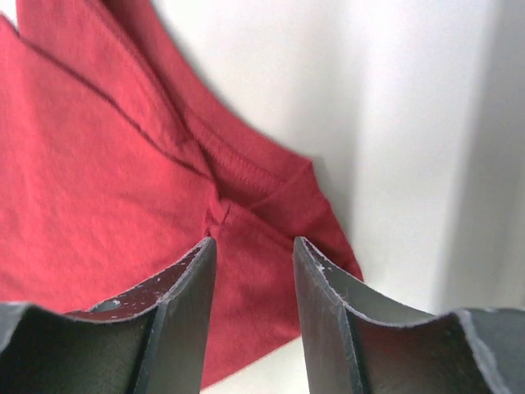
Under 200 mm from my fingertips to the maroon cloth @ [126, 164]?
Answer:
yes
